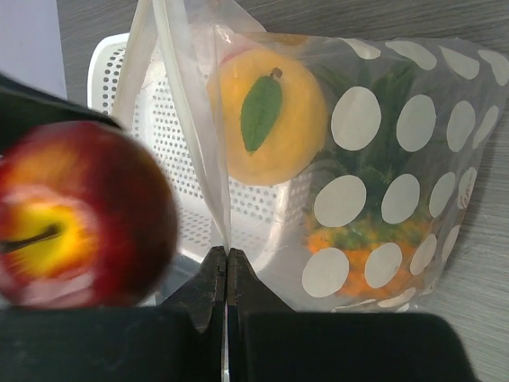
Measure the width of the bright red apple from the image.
6.4 cm

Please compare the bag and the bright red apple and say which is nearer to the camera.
the bright red apple

